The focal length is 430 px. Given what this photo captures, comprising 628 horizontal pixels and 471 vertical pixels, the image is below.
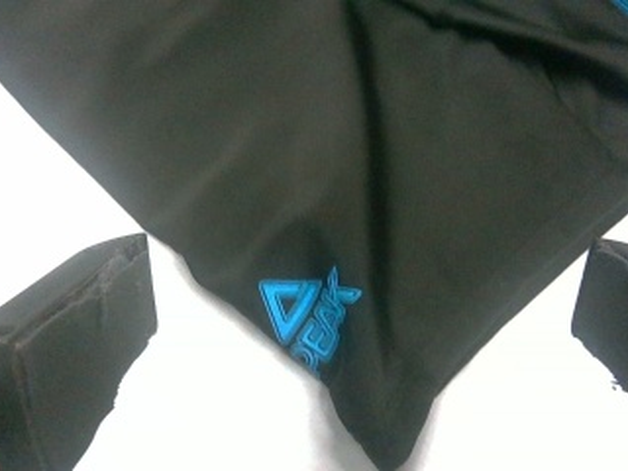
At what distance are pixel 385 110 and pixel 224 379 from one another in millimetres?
123

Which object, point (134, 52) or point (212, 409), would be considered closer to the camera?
point (212, 409)

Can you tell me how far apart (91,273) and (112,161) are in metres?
0.11

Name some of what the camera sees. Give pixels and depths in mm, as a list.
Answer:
- blue triangle logo (301, 309): 135 mm

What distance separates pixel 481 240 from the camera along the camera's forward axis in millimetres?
156

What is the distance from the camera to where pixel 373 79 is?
18.8 centimetres

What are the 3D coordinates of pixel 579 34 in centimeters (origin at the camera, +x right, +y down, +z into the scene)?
(12.8, -9.7, 20.1)

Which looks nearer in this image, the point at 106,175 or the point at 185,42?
the point at 106,175

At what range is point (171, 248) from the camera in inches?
6.01

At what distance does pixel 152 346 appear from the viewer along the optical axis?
0.14 meters

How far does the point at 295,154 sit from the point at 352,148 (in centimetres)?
2.3

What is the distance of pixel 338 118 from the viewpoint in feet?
0.58

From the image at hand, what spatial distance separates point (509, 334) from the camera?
14.5 cm

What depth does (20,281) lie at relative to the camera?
145mm

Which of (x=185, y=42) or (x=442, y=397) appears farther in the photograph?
(x=185, y=42)

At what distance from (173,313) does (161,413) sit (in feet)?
0.10

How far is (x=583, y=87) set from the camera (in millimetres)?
195

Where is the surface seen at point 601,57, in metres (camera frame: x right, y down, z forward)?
(0.133, -0.082, 0.192)
